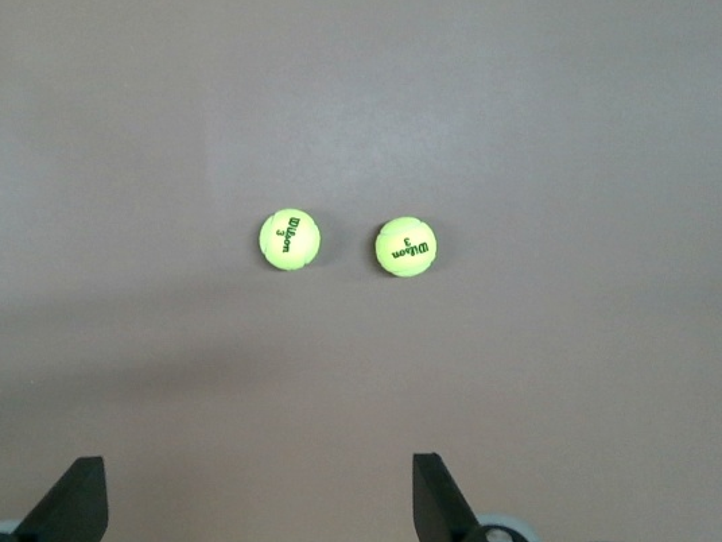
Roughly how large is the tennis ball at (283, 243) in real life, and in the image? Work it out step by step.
Physical size ~ 6.6 cm
Edge pixels: (264, 255), (314, 224)
Size in the image = sqrt((314 - 264)**2 + (255 - 224)**2) = 59 px
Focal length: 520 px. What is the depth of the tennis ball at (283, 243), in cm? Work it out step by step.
Depth = focal length * physical size / size in the image = 520 * 6.6 / 59 = 58.2 cm
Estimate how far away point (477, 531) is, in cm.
10.7
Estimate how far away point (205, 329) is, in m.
0.642
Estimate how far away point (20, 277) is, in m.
0.628
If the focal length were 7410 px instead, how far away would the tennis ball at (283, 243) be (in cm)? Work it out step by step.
Depth = focal length * physical size / size in the image = 7410 * 6.6 / 59 = 828.9 cm
